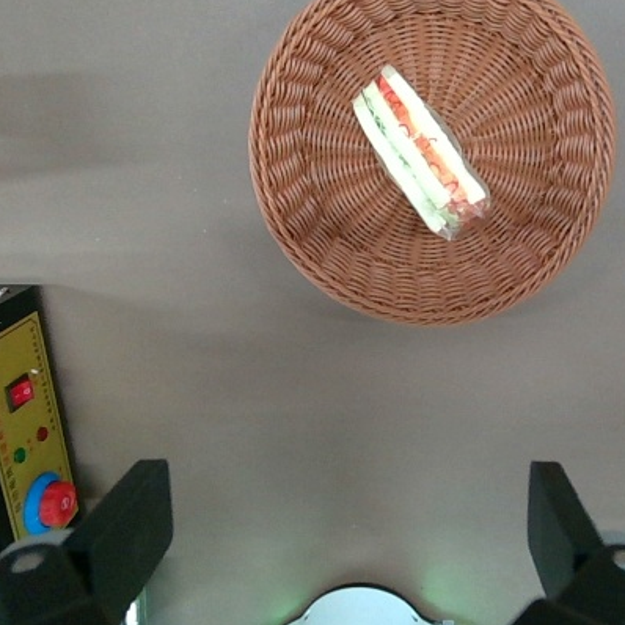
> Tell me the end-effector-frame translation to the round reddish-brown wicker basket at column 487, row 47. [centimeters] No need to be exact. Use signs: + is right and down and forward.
(9, -18, 37)
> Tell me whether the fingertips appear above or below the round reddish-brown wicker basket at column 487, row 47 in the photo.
below
